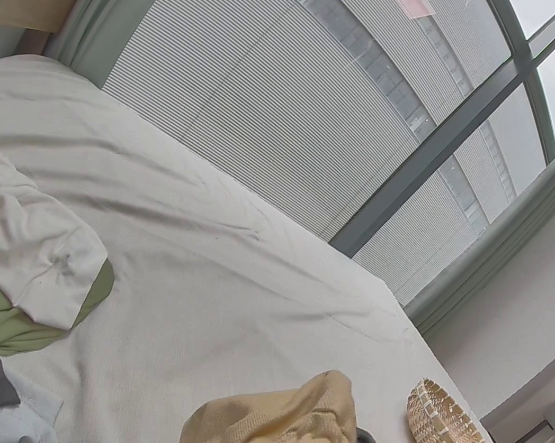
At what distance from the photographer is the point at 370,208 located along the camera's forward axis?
1.447 metres

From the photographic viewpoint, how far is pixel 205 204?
0.713 metres

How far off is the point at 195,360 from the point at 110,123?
68.3 cm

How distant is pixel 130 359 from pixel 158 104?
107.4 centimetres

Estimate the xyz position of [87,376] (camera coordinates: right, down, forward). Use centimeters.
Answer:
(-18.4, 12.9, 20.6)

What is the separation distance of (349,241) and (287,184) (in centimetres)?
45.0

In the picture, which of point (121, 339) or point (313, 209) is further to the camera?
point (313, 209)

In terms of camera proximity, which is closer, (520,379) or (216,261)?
(216,261)

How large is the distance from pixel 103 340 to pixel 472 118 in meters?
1.674

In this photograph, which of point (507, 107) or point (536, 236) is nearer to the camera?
point (507, 107)

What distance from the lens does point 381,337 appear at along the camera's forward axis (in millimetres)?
755

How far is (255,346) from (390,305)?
100.6 cm

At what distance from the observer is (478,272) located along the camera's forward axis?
156.1 cm

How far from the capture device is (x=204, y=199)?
2.409 feet

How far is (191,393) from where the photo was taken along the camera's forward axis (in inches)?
10.18

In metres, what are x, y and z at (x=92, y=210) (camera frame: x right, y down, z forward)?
(-0.285, -0.029, 0.400)

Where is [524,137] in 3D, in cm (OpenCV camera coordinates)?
(151.7, -64.5, 133.5)

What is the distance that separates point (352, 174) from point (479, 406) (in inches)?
67.91

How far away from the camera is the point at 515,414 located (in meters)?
1.296

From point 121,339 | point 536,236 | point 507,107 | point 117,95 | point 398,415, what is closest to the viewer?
point 121,339

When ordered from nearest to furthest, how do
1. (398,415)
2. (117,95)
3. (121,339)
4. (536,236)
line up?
(121,339)
(398,415)
(117,95)
(536,236)

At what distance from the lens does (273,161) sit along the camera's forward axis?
128.1cm

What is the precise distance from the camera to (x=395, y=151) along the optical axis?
4.521 feet
